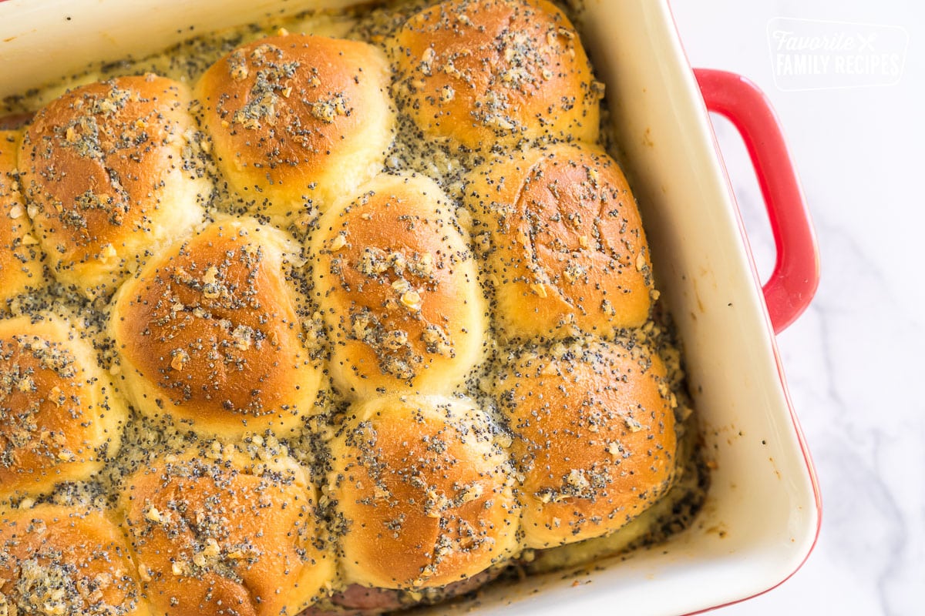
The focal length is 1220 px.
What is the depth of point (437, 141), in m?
0.353
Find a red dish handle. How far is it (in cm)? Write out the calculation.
Position in the image: (773, 189)
Opposite edges: (734, 74), (805, 309)
Span in pixels = √((805 - 734)² + (309 - 74)²) = 245 px
Real span ≈ 7.0 cm
Distance = focal length × real span / span in pixels = 1220 × 7.0 / 245 = 34.9 cm
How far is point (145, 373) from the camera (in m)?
0.331
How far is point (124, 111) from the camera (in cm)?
34.1
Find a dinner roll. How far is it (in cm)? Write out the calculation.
Position in the image: (398, 289)
Opposite edges: (382, 175), (413, 390)
Span in pixels = √((413 - 382)² + (390 - 175)²) = 217 px
Real span ≈ 6.0 cm
Distance = focal length × real span / span in pixels = 1220 × 6.0 / 217 = 33.7 cm
